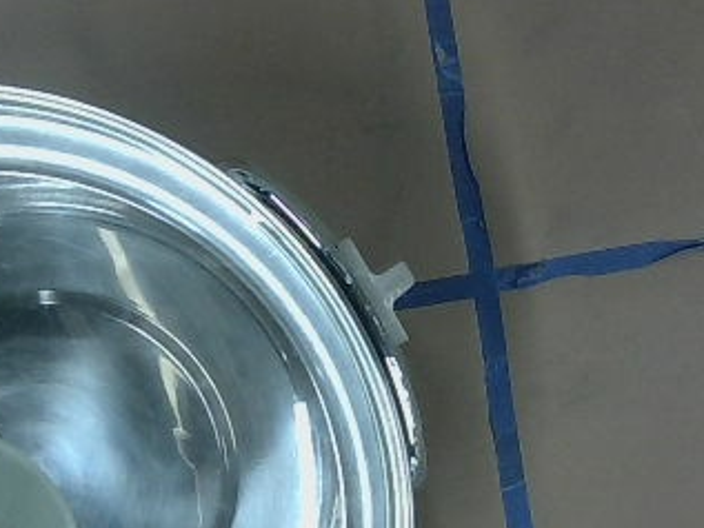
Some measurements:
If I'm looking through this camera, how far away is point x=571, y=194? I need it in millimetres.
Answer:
About 419 millimetres
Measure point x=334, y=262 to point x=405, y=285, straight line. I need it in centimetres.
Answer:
About 4.0 centimetres
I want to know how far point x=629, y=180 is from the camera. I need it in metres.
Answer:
About 0.420 metres
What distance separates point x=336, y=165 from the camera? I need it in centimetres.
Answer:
About 41.3 centimetres
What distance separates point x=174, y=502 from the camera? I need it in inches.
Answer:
About 14.1 inches
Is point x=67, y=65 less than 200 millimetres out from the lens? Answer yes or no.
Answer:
No
